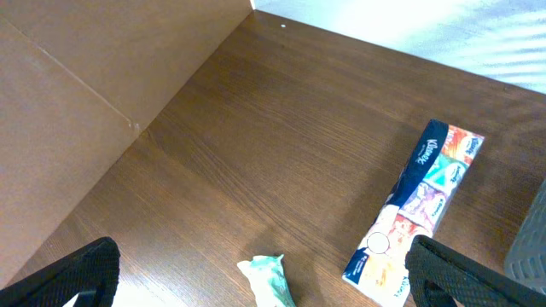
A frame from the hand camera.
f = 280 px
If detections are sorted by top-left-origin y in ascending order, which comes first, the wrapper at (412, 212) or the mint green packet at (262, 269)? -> the wrapper
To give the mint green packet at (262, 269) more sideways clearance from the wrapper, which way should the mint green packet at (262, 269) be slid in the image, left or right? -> left
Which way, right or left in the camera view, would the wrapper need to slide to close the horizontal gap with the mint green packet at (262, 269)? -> left
